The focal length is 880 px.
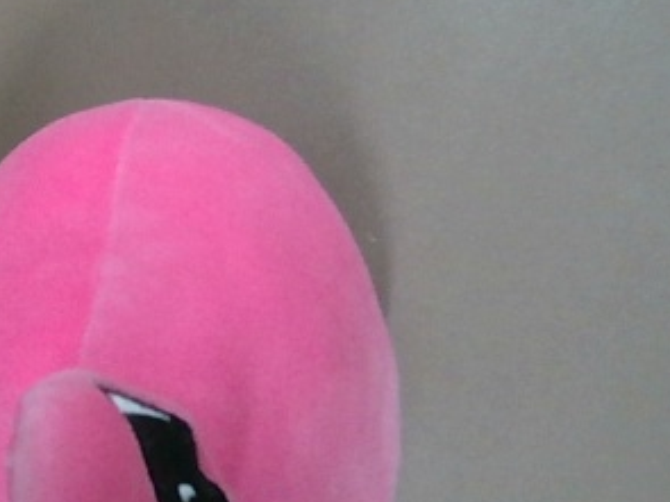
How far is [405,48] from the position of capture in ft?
0.973

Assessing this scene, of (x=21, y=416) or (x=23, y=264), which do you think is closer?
(x=21, y=416)

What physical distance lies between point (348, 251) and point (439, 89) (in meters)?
0.082

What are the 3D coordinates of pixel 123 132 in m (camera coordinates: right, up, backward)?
(-0.055, 0.031, -0.225)

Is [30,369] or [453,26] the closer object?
[30,369]

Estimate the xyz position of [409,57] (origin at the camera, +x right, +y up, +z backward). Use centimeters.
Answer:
(2.4, 6.4, -29.7)

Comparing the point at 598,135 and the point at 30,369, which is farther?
the point at 598,135

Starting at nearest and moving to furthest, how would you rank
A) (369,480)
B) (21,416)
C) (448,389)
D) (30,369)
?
1. (21,416)
2. (30,369)
3. (369,480)
4. (448,389)

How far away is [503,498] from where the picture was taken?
32.4cm

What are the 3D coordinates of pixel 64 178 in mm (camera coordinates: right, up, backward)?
(-68, 18, -215)

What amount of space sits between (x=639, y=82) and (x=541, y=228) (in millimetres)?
55

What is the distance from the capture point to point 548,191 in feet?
0.997

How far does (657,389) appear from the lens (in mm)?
315

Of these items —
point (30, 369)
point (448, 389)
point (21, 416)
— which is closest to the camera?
point (21, 416)

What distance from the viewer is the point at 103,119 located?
23.2 centimetres

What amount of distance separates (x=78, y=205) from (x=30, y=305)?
0.029 meters

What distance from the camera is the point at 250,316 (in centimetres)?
19.9

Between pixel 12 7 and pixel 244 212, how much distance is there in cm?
14.3

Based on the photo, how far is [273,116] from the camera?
0.301 meters

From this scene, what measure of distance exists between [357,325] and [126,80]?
131 mm

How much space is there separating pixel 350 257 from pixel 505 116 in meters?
0.087

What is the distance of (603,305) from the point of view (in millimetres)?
311

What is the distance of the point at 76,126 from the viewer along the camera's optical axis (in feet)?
0.758
